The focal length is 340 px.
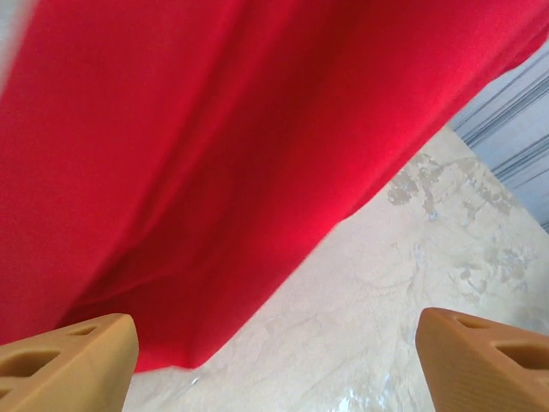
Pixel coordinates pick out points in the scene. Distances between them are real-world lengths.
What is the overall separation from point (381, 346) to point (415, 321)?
5.2 centimetres

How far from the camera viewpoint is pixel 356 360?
29.3 cm

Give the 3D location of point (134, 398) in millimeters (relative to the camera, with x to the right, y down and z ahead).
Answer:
(-94, 133, 226)

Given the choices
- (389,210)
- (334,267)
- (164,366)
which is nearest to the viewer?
(164,366)

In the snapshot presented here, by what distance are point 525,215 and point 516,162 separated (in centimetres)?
10.4

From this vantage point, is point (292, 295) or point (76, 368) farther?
point (292, 295)

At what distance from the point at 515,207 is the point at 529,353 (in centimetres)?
51.3

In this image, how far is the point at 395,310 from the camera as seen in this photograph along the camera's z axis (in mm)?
331

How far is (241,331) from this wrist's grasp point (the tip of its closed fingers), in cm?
19.3

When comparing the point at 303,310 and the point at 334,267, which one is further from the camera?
the point at 334,267

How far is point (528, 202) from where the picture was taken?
545mm

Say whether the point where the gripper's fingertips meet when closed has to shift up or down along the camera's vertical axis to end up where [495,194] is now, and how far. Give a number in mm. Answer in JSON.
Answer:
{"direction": "up", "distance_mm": 48}

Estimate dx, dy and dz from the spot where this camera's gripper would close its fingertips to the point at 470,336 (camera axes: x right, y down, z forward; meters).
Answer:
(0.043, -0.005, -0.021)

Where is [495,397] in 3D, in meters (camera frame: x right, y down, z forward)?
(0.043, 0.037, 0.063)

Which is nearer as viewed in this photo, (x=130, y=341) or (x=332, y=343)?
(x=130, y=341)

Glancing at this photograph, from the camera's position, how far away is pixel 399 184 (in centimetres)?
42.1

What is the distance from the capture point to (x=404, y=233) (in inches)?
15.17

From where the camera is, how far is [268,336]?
0.277 meters

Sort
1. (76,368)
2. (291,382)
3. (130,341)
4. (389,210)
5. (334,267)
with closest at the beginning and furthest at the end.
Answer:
(76,368), (130,341), (291,382), (334,267), (389,210)

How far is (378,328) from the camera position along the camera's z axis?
0.315 meters

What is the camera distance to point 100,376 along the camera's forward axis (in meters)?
0.077

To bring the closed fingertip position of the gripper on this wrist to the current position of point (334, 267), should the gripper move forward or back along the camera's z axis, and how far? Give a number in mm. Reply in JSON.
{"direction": "forward", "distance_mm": 237}

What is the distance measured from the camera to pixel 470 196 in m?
0.459

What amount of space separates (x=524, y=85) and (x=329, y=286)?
1.472 ft

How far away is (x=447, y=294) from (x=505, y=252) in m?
0.134

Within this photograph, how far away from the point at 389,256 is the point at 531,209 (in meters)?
0.358

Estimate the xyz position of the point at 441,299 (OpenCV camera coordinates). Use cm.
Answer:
(18.3, 10.3, 35.7)
